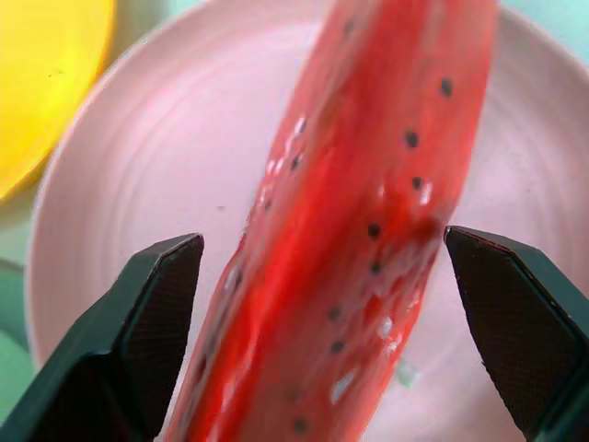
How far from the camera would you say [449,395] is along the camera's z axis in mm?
123

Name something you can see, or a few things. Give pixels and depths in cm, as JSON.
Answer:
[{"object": "watermelon wedge", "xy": [369, 229], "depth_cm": 8.3}]

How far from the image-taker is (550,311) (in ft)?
0.210

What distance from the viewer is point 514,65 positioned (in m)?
0.130

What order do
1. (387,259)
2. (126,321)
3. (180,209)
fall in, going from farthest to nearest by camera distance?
(180,209) → (387,259) → (126,321)

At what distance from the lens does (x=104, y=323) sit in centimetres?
6.1

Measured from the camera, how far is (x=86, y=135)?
15.5 centimetres

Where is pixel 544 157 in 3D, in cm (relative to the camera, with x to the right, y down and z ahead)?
(9.3, -2.3, 13.1)

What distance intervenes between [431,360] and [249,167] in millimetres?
103

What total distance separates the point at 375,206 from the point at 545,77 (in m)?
0.096

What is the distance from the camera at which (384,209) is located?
0.277ft

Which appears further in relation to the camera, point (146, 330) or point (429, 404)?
point (429, 404)

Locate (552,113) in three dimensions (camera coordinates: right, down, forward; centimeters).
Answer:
(9.5, -3.8, 12.9)

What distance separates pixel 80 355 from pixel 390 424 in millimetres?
106

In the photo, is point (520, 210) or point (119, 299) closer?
point (119, 299)

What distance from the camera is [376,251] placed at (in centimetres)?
8.5

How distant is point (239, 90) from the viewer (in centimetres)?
16.0

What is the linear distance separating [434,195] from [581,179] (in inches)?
2.83
